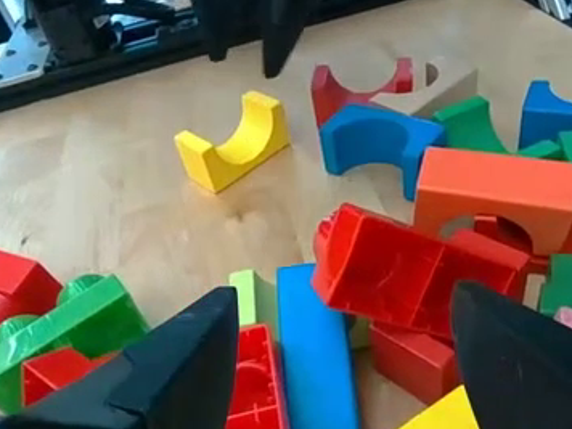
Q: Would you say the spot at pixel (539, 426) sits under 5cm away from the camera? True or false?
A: False.
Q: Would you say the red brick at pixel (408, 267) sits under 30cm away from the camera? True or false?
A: True.
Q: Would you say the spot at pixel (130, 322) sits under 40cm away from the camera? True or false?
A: True.
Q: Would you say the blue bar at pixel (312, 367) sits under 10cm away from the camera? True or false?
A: False.
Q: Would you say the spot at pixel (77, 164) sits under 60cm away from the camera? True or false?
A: True.
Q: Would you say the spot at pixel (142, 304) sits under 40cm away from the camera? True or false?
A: True.
